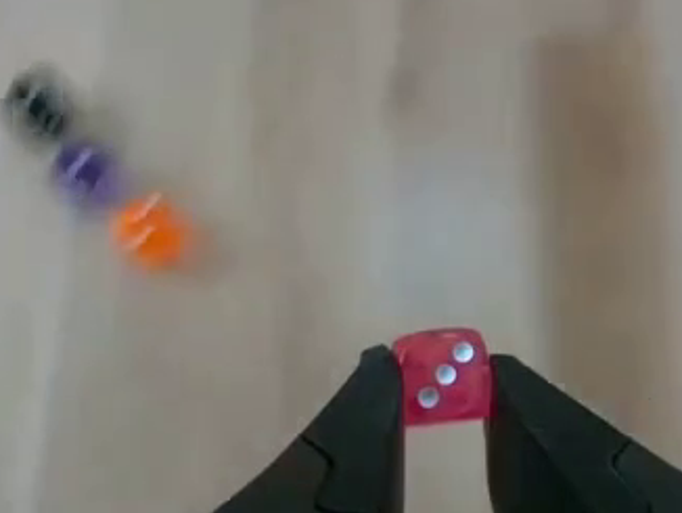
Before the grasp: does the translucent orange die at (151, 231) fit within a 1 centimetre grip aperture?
No.

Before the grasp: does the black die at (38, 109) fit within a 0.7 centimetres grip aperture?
No.

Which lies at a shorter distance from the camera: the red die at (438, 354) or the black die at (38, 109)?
The red die.

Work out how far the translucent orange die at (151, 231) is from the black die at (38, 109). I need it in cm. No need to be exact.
~5 centimetres.

